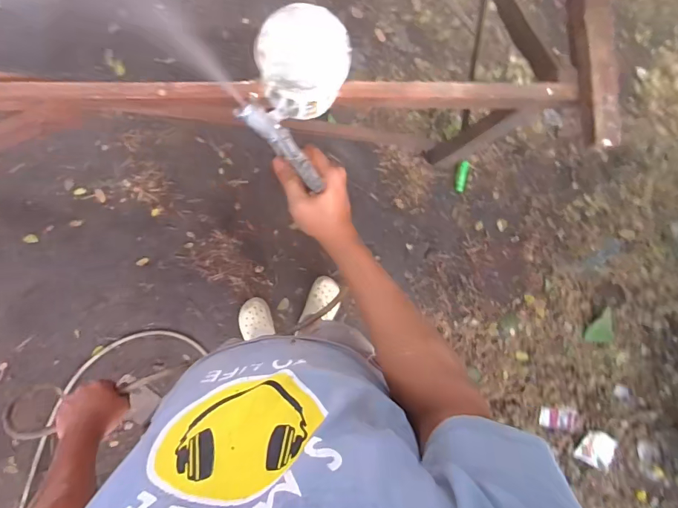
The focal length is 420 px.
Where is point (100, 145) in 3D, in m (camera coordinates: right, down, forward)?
(-0.750, -0.340, 1.332)

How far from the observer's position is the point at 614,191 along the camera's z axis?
1485 mm

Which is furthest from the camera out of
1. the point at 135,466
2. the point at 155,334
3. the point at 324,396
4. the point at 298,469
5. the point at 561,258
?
the point at 561,258

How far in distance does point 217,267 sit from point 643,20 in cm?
165.9

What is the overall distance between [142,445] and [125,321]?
1161mm

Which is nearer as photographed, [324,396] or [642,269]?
[324,396]

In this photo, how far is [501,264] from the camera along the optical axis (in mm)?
1468

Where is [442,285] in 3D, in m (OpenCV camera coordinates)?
(0.361, 0.110, 1.437)

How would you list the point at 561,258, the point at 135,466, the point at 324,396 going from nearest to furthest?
the point at 135,466 < the point at 324,396 < the point at 561,258

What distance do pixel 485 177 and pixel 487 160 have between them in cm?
6.1

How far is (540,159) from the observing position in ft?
4.784

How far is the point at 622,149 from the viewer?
1470 millimetres

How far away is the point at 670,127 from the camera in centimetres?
149.3

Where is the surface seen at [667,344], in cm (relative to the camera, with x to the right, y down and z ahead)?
(120.1, 33.2, 149.4)

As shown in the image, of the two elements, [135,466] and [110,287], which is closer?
[135,466]

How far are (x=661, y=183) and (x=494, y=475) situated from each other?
1.660 m

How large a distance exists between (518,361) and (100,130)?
1.571 metres

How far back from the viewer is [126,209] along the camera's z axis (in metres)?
1.358

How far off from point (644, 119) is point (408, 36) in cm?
87.0

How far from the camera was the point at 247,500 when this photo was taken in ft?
0.843

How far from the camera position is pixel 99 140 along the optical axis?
132.7cm

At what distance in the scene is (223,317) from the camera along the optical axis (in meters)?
1.381

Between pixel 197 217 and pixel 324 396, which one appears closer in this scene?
pixel 324 396
